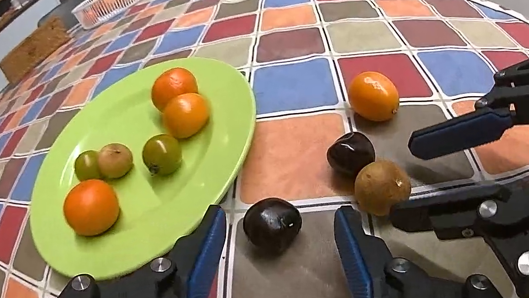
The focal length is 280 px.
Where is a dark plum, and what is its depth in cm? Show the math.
Pixel: (272, 227)
Endpoints: (251, 242), (295, 207)
Apparent size = √((295 − 251)² + (242 − 207)²) = 56 px
Actual size ≈ 2.7 cm
Depth = focal length × actual size ÷ apparent size = 280 × 2.7 ÷ 56 = 13.5 cm
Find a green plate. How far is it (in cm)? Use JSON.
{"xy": [137, 196], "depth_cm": 17.4}
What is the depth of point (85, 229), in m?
0.136
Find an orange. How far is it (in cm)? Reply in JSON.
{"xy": [373, 96], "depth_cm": 16.9}
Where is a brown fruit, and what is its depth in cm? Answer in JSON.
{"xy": [382, 188], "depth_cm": 12.5}
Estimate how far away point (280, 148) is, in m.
0.185
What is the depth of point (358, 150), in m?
0.145
